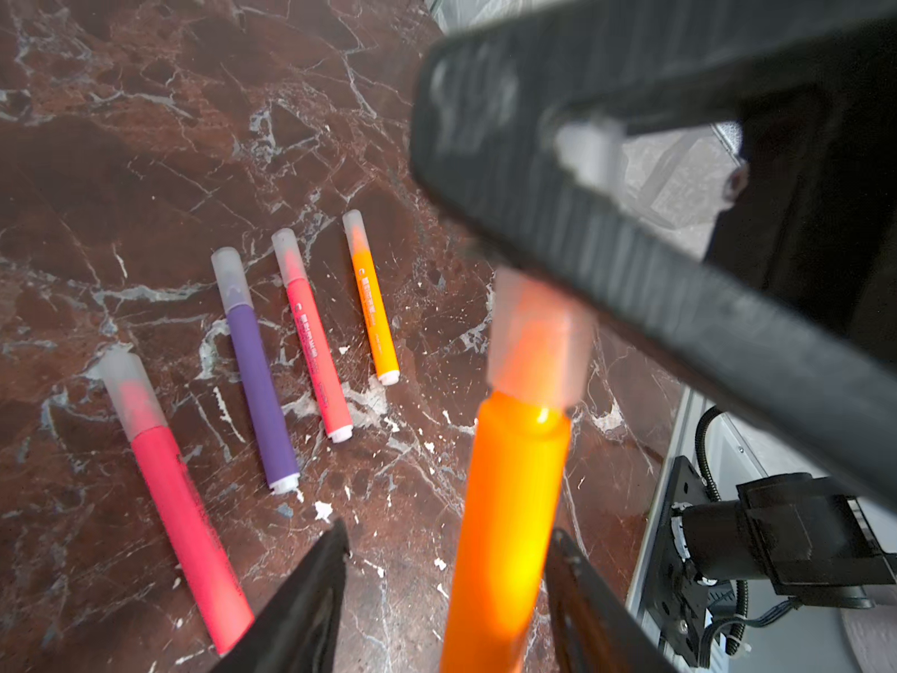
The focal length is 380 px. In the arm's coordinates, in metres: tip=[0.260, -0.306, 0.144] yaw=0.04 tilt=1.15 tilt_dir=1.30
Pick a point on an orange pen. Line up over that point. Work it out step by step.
Orange pen: pixel (510, 525)
Going straight down, the gripper lands at: (442, 553)
Gap right in the picture ≈ -0.014 m (measured parallel to the ground, though from here the point appears right of the landing spot)
Gap up in the picture ≈ 0.000 m
Picture right, in the arm's axes = (cos(yaw), sin(yaw)) = (cos(0.04), sin(0.04)) = (0.999, 0.040)
Picture up, in the arm's axes = (-sin(yaw), cos(yaw)) = (-0.040, 0.999)
Move = gap right × picture right + gap up × picture up = -0.014 × (0.999, 0.040) + 0.000 × (-0.040, 0.999) = (-0.014, -0.001) m
Goal = tip + move = (0.260, -0.306) + (-0.014, -0.001) = (0.246, -0.307) m
Length of the move = √((-0.014)² + (-0.001)²) = 0.014 m
Lined up before the move (within 0.02 m)? 0.014 < 0.02, so yes
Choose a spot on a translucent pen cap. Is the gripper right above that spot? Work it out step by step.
Translucent pen cap: pixel (541, 343)
Going straight down, the gripper lands at: (442, 553)
Gap right in the picture ≈ -0.023 m (measured parallel to the ground, though from here the point appears right of the landing spot)
Gap up in the picture ≈ 0.018 m
Picture right, in the arm's axes = (cos(yaw), sin(yaw)) = (cos(0.04), sin(0.04)) = (0.999, 0.040)
Picture up, in the arm's axes = (-sin(yaw), cos(yaw)) = (-0.040, 0.999)
Move = gap right × picture right + gap up × picture up = -0.023 × (0.999, 0.040) + 0.018 × (-0.040, 0.999) = (-0.024, 0.017) m
Goal = tip + move = (0.260, -0.306) + (-0.024, 0.017) = (0.236, -0.289) m
Length of the move = √((-0.024)² + 0.017²) = 0.029 m
Lined up (within 0.02 m)? 0.029 ≥ 0.02, so no
